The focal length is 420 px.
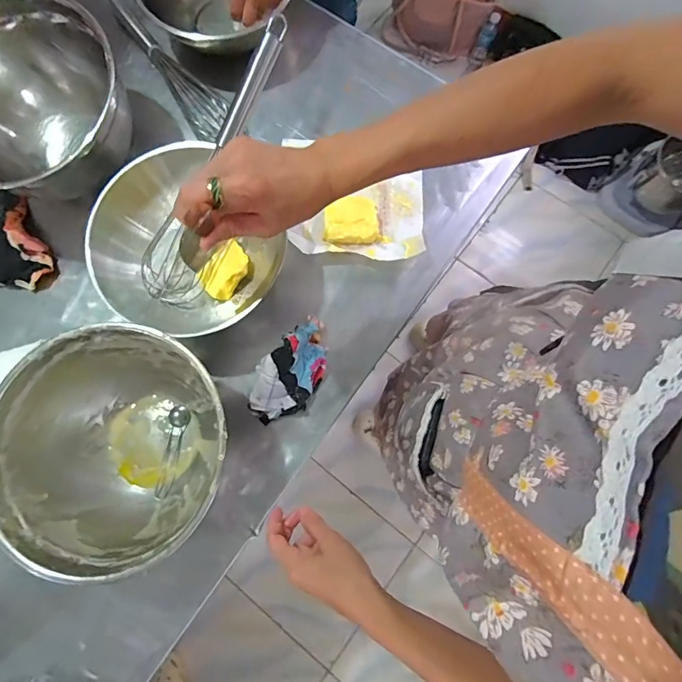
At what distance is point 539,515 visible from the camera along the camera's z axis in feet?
0.730

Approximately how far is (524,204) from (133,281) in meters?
1.507

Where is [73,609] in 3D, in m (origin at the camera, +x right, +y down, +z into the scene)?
(-0.337, 0.337, 0.511)

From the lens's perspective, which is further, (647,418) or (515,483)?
(515,483)

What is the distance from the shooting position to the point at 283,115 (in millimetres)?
626

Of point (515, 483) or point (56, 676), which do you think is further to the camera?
point (56, 676)

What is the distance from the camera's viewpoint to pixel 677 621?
0.599ft

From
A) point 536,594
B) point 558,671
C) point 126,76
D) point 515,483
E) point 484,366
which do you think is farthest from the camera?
point 126,76

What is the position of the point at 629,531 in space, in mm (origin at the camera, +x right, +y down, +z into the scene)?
(124, 82, 192)

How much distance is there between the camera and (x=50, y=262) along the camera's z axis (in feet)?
1.885

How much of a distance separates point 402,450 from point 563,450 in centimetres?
31.5

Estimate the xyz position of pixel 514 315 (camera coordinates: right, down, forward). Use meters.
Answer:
(0.175, -0.027, 0.435)

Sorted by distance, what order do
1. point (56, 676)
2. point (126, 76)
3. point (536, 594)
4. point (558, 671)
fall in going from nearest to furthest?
point (558, 671) → point (536, 594) → point (56, 676) → point (126, 76)

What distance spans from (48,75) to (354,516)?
1204 millimetres

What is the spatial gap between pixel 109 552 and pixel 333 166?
45.2 cm

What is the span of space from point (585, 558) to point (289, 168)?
0.939ft

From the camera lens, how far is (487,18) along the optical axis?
57.42 inches

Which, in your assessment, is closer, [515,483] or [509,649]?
[509,649]

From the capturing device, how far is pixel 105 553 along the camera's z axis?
43.6 centimetres

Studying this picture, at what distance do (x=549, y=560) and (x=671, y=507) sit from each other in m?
0.059

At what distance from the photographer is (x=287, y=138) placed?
0.616 meters

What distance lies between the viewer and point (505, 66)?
10.71 inches

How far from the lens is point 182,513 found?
0.492m
